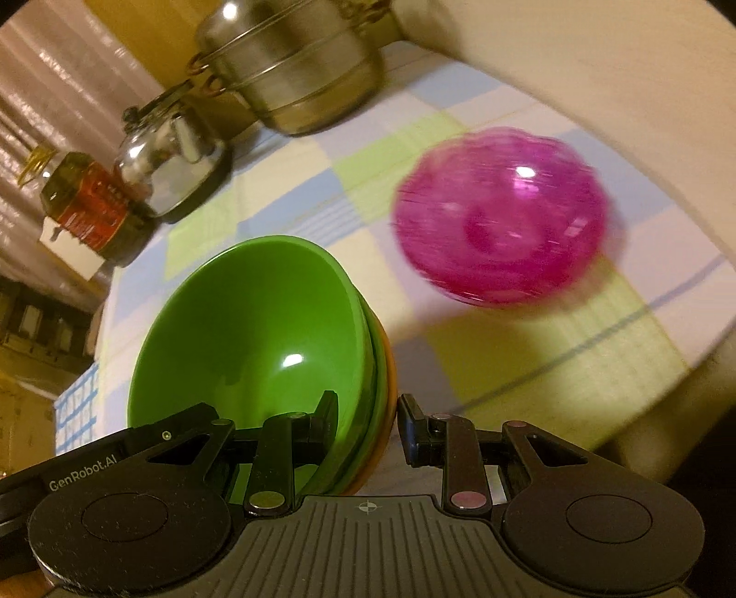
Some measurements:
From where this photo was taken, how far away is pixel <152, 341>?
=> approx. 16.8 centimeters
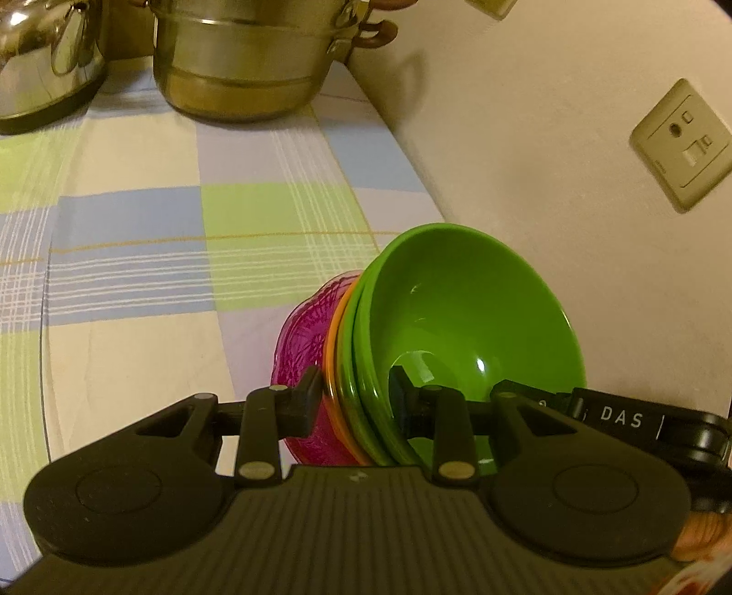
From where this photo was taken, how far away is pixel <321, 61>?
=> approx. 36.7 centimeters
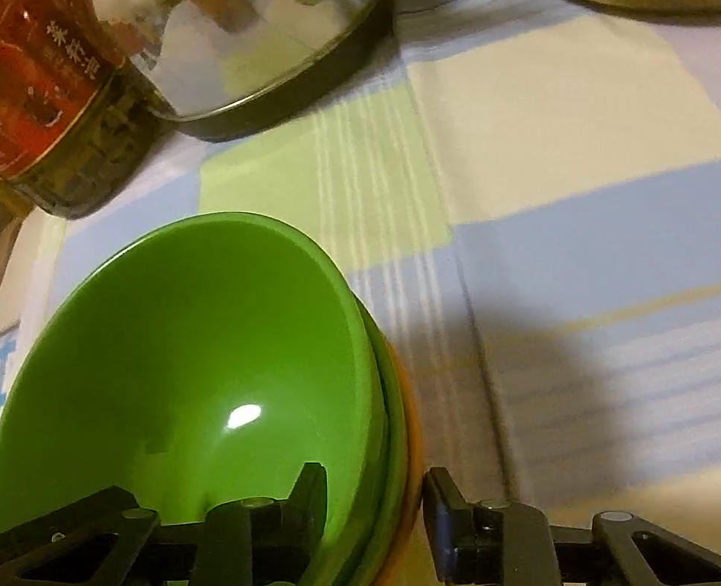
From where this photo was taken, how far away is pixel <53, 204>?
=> approx. 47.1 centimeters
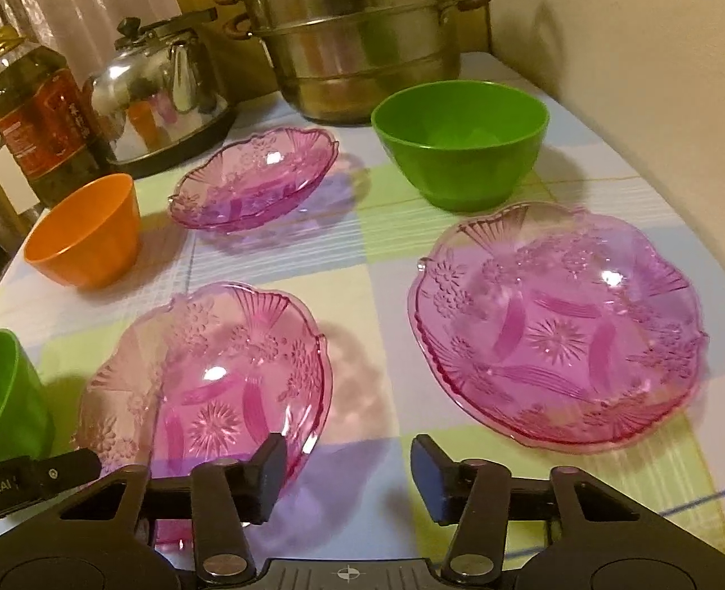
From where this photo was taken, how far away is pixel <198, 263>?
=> approx. 38.9 centimeters
